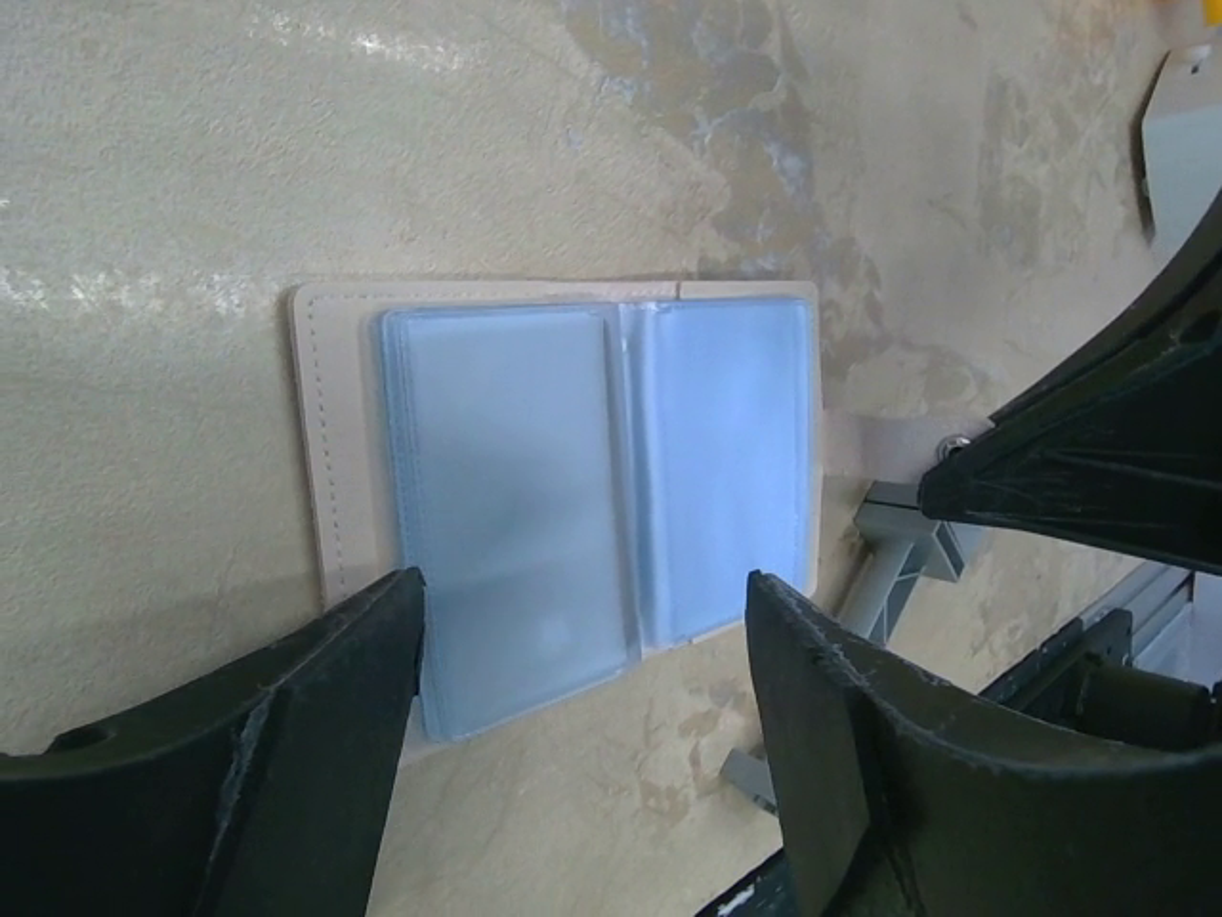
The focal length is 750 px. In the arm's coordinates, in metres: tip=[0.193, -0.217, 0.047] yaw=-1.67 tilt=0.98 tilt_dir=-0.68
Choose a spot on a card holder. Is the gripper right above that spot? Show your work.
Card holder: pixel (604, 459)
Going straight down, the gripper lands at: (504, 563)
Gap right in the image ≈ 0.029 m
Gap up in the image ≈ 0.023 m
Image right, in the arm's axes = (cos(yaw), sin(yaw)) = (cos(-1.67), sin(-1.67)) = (-0.099, -0.995)
Image up, in the arm's axes = (-sin(yaw), cos(yaw)) = (0.995, -0.099)
Move = gap right × image right + gap up × image up = 0.029 × (-0.099, -0.995) + 0.023 × (0.995, -0.099) = (0.020, -0.031) m
Goal = tip + move = (0.193, -0.217) + (0.020, -0.031) = (0.213, -0.248) m
Distance to move = √(0.020² + (-0.031)²) = 0.037 m
Lined up (within 0.02 m)? 0.037 ≥ 0.02, so no
